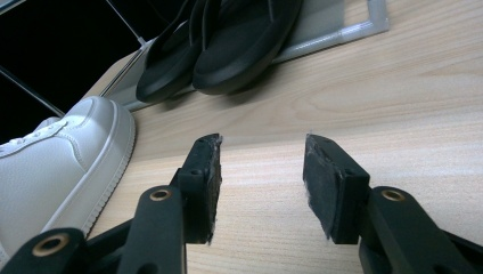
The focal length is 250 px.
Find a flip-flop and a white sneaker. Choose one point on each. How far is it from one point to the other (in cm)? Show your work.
Flip-flop: at (245, 37), depth ≈ 22.2 cm
White sneaker: at (63, 163), depth ≈ 21.5 cm
Gap across the image ≈ 19.6 cm
Depth gap = 22.2 - 21.5 = 0.7 cm
Distance = √(gap across the image² + depth gap²) = √(19.6² + 0.7²) = 19.6 cm
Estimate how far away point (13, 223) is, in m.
0.173
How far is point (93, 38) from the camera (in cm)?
136.0
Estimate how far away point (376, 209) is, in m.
0.062
